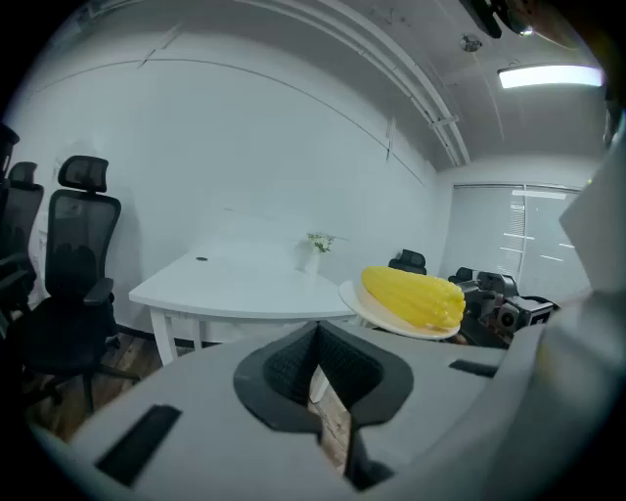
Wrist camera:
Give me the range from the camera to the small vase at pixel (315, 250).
Approximately 41.5 in.
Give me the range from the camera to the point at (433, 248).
Approximately 81.9 in.
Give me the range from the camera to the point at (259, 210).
Approximately 38.2 in.
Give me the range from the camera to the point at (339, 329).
Approximately 3.7 in.
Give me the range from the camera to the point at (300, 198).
Approximately 42.7 in.
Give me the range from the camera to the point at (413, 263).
Approximately 66.0 in.
